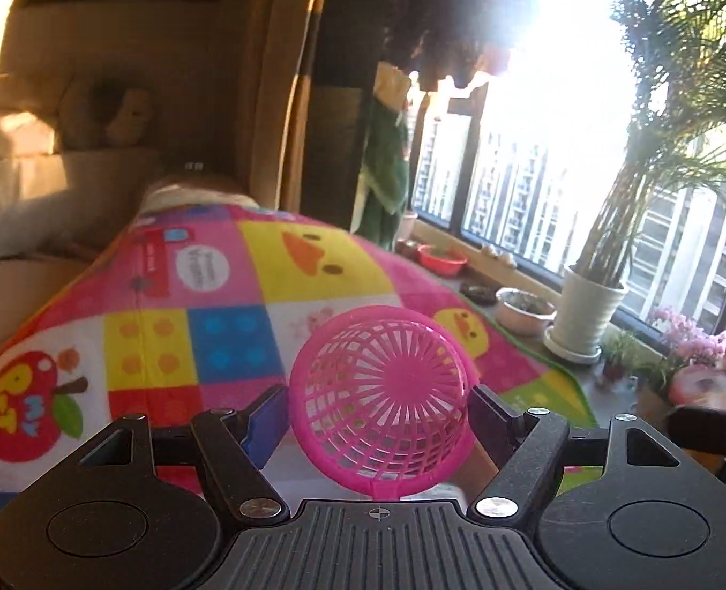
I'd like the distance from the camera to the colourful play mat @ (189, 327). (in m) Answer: 0.42m
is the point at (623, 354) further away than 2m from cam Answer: Nope
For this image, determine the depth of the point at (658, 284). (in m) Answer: 1.65m
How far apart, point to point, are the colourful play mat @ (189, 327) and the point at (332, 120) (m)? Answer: 0.83m
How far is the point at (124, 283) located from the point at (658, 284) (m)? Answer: 2.17m
